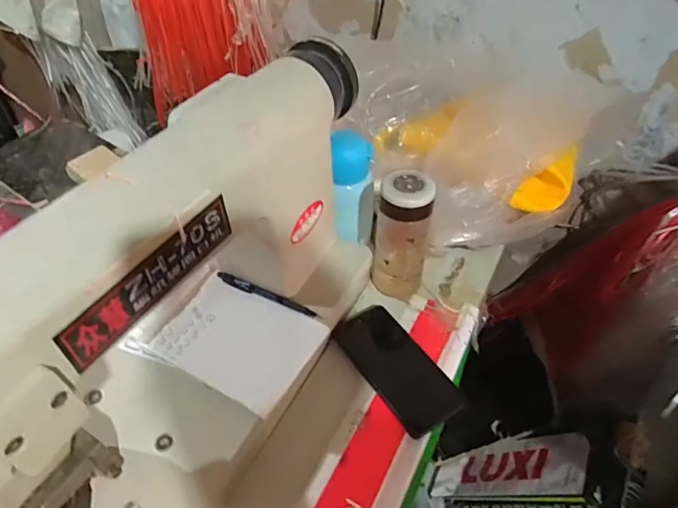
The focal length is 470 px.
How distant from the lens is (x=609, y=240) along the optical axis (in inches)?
34.83

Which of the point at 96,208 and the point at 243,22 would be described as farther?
the point at 243,22

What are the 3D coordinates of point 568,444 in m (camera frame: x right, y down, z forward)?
(0.414, 0.344, 0.855)

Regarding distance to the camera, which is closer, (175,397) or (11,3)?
(175,397)

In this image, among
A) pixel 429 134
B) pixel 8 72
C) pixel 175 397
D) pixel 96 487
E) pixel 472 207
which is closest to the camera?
pixel 96 487

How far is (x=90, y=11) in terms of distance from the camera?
3.873ft

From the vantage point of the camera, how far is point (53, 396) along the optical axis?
29.9 cm

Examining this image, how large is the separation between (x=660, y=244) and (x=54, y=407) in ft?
2.60

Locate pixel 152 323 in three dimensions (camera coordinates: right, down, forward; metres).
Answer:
(-0.211, 0.078, 0.533)

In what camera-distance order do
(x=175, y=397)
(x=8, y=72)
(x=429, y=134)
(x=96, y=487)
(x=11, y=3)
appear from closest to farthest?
(x=96, y=487), (x=175, y=397), (x=429, y=134), (x=11, y=3), (x=8, y=72)

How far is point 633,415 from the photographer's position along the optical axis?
772 mm

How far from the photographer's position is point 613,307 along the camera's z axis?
2.724 ft

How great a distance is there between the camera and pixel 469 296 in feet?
2.09

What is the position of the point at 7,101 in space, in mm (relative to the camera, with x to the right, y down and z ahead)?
(-1194, -548, 1690)

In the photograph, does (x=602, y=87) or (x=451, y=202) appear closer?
(x=451, y=202)

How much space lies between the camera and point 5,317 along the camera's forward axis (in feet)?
0.92

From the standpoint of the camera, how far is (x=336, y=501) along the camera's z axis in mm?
465

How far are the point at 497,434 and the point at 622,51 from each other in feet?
2.53

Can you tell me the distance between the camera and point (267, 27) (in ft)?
3.18

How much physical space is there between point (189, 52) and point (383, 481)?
0.85 meters

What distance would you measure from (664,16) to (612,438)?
681 mm

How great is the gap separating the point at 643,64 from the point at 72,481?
2.999 feet

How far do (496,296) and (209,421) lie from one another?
2.680 feet
